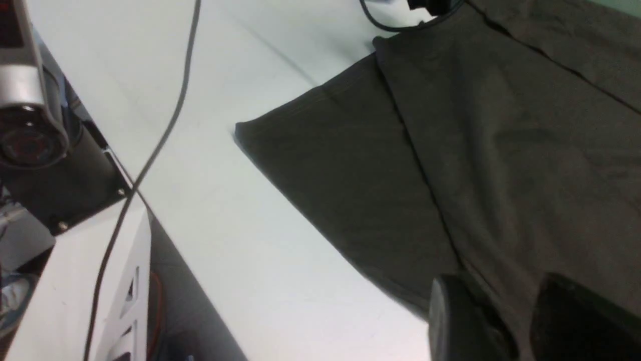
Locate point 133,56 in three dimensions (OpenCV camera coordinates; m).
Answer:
(-0.276, -0.185, 0.641)

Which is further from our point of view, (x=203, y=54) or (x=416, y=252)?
(x=203, y=54)

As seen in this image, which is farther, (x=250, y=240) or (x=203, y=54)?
(x=203, y=54)

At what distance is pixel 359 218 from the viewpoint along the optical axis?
449 mm

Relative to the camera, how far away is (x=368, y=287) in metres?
0.41

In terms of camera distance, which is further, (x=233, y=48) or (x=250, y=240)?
(x=233, y=48)

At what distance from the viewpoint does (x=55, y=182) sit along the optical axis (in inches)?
18.17

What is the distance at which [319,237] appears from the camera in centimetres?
44.5

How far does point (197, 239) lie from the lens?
45.8 centimetres

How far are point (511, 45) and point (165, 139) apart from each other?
0.44 m

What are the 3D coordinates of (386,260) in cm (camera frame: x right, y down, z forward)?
(5.3, 6.7, 42.1)

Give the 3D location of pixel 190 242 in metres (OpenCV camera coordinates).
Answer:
(-0.141, 0.054, 0.457)

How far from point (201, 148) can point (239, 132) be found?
4.8 centimetres

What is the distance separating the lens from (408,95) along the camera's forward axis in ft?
1.76

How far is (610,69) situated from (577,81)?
4.6 centimetres

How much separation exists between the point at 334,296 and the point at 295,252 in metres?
0.06

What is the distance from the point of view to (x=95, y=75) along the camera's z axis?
2.054 ft

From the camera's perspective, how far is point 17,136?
395 mm

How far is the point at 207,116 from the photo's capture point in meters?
0.56

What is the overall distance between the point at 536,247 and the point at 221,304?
0.29m

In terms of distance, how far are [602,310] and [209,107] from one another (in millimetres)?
531
